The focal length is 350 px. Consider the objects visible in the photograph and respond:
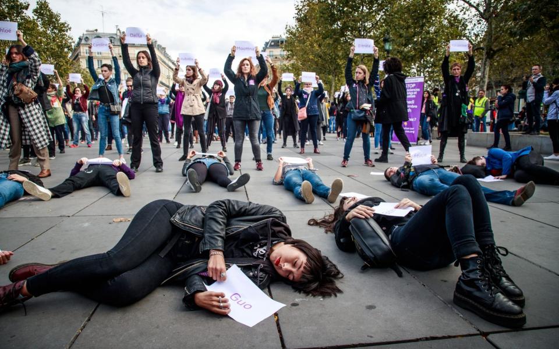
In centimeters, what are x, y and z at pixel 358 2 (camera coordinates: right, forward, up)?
(502, 2247, 1099)

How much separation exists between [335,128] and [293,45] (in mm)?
15307

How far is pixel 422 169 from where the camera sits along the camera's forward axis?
16.8 ft

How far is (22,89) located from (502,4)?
17.9 meters

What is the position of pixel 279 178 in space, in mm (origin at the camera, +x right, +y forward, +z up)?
(-5, 5559, -60)

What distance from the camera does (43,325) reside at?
192 cm

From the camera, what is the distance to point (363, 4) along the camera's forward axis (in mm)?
22641

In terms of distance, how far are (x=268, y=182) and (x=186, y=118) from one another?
3.50 meters

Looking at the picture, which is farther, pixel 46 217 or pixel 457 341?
pixel 46 217

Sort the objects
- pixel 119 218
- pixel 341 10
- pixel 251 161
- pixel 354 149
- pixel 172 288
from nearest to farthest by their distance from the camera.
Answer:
1. pixel 172 288
2. pixel 119 218
3. pixel 251 161
4. pixel 354 149
5. pixel 341 10

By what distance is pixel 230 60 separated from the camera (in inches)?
271

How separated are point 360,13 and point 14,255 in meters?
23.9

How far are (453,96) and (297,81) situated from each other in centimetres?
480

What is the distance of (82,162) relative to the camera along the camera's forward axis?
215 inches

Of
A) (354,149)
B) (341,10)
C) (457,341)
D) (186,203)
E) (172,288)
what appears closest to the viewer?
(457,341)

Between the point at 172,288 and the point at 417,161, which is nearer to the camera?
the point at 172,288

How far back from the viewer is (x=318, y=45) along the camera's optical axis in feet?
99.1

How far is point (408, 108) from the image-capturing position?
479 inches

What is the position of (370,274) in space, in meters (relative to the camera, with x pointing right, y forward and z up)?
(0.67, 2.59, -0.73)

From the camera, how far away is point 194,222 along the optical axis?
242 centimetres

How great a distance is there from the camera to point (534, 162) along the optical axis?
5.91 metres

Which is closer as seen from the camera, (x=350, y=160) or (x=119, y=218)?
(x=119, y=218)

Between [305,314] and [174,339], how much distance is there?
732 mm
